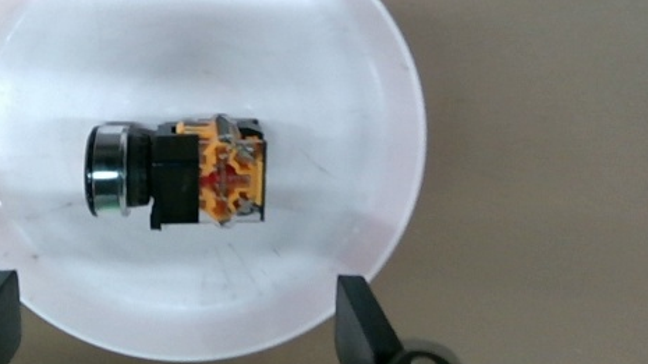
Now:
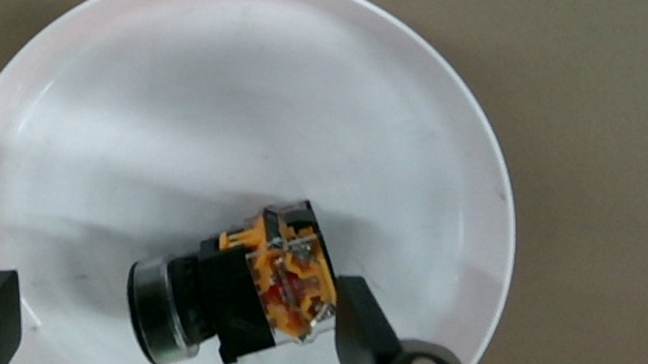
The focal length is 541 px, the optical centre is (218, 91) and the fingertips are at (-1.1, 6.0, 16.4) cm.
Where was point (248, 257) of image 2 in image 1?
[201, 143]
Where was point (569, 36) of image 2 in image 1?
out of view
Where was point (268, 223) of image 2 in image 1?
[220, 124]
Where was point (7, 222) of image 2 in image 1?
out of view
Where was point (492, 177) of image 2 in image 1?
[397, 56]
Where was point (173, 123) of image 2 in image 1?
[123, 55]
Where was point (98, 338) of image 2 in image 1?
[92, 257]
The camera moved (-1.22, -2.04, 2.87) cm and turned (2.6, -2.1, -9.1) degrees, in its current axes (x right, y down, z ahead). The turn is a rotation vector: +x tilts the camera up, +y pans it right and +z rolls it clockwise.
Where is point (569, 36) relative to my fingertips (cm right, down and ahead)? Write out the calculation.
In image 1: out of view, so can't triangulate
Depth by eye ~ 17.4 cm
Right of the camera = (x - centre x) * depth / focal length = (569 - 218) * 17.4 / 541 = 11.3 cm
Down from the camera = (y - centre y) * depth / focal length = (36 - 91) * 17.4 / 541 = -1.8 cm
From the fingertips = (right, down, depth) - fingertips = (11.3, -1.8, 17.4) - (-1.1, 6.0, 16.4) = (12.4, -7.8, 1.0) cm
Between the fingers? no
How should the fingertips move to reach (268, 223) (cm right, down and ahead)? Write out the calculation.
In image 1: (220, 124)
Lens distortion: small
Without the rotation = (220, 124) rotated by (-2.6, 2.1, 9.1) degrees = (233, 150)
Disparity in y = 150 - 223 = -73 px
Pixels from centre = 150 - 91 = 59 px
Depth = (focal length * move down - pixels from centre * move ahead) / disparity = (541 * (-2.04) - 59 * 2.87) / (-73) = (-1103.64 - 169.33) / (-73) = -1272.97 / (-73) = 17.4 cm
Right of the camera = (x - centre x) * depth / focal length = (268 - 218) * 17.4 / 541 = 1.6 cm
Down from the camera = (y - centre y) * depth / focal length = (223 - 91) * 17.4 / 541 = 4.2 cm
From the fingertips = (right, down, depth) - fingertips = (1.6, 4.2, 17.4) - (-1.1, 6.0, 16.4) = (2.7, -1.8, 1.0) cm
Between the fingers? maybe
